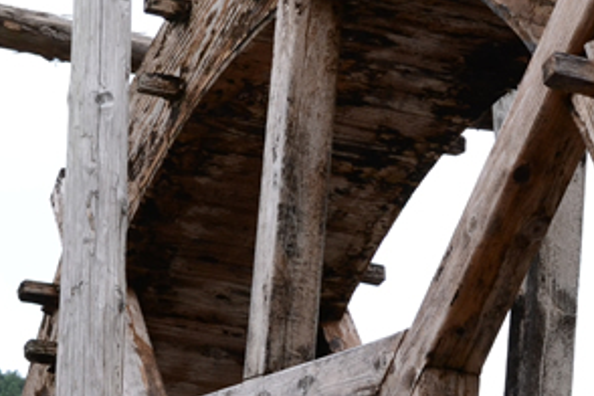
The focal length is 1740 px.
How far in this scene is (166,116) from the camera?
5602mm

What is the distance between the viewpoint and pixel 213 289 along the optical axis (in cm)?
603

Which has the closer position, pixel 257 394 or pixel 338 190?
pixel 257 394

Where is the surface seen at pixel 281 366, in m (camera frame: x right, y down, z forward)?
(-0.04, 0.43, 4.44)

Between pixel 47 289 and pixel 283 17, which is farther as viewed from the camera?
pixel 47 289

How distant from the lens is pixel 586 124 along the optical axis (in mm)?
3289

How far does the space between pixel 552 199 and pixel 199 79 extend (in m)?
2.05

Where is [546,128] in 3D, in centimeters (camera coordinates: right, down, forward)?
(50, -14, 349)

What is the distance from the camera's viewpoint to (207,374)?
246 inches

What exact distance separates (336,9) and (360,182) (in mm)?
901

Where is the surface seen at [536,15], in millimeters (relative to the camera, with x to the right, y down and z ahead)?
(501, -383, 3643)

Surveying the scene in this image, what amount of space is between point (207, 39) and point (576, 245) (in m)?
1.33

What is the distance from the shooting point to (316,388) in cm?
420

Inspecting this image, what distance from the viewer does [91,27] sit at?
444cm

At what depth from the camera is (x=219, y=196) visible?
18.9 ft

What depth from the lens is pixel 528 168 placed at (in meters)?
3.54

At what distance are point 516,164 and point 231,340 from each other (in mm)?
2800

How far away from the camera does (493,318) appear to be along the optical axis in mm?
3759

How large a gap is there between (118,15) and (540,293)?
168 centimetres

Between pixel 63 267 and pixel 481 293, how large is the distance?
1145mm
